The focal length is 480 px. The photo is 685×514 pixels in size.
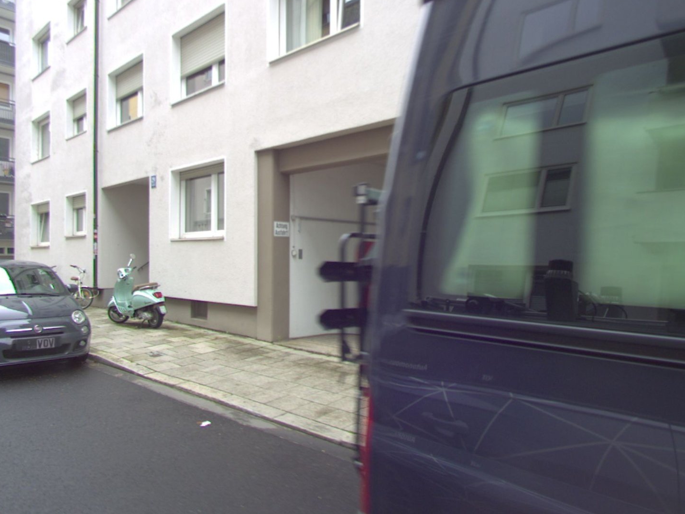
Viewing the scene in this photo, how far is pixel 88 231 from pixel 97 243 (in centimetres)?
79

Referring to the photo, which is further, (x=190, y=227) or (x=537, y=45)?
(x=190, y=227)

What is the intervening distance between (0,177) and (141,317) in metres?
20.7

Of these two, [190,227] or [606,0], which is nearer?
[606,0]

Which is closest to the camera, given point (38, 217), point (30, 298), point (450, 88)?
point (450, 88)

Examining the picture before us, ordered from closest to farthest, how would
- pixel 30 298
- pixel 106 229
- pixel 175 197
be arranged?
pixel 30 298
pixel 175 197
pixel 106 229

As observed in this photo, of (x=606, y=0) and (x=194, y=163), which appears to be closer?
(x=606, y=0)

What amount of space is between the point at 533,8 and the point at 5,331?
6.74 m

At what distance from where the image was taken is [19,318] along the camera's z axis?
19.7 ft

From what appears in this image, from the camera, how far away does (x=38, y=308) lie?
6.25 metres

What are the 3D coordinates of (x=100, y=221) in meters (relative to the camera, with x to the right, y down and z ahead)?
(-6.35, -0.90, 12.37)

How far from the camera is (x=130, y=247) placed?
42.5ft

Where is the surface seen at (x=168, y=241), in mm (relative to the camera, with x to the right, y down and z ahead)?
(-3657, -321, 9963)

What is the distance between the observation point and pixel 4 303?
20.2ft

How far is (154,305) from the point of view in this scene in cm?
893

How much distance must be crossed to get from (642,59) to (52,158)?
17.2 meters

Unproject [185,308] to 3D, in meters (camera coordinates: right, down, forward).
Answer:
(-3.22, 1.03, 9.71)

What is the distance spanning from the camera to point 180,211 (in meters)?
10.1

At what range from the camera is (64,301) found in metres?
6.66

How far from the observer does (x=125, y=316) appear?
9.56m

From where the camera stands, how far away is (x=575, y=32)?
1.08 meters

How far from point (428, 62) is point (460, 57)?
101 mm

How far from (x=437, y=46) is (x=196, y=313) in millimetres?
9102
